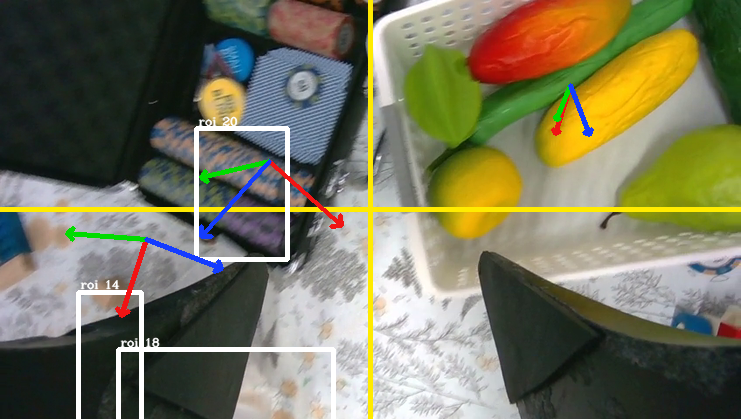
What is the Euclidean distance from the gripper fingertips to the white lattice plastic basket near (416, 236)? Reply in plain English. The gap from the gripper tips to the white lattice plastic basket near (416, 236) is around 124 mm.
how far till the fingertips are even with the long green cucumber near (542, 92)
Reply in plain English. Projected onto the approach axis, the distance from the fingertips to the long green cucumber near (542, 92) comes to 180 mm.
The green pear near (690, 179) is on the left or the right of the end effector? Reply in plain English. Horizontally, the green pear near (690, 179) is offset from the gripper to the right.
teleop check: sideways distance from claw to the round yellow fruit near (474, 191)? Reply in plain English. The lateral offset of the round yellow fruit near (474, 191) from the gripper fingertips is 73 mm right.
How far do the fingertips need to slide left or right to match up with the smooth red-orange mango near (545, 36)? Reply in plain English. To be in line with the smooth red-orange mango near (545, 36), the fingertips should slide 120 mm right.
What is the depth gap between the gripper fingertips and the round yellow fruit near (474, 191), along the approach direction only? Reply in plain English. In the gripper's forward direction, the gap from the tips to the round yellow fruit near (474, 191) measures 104 mm.
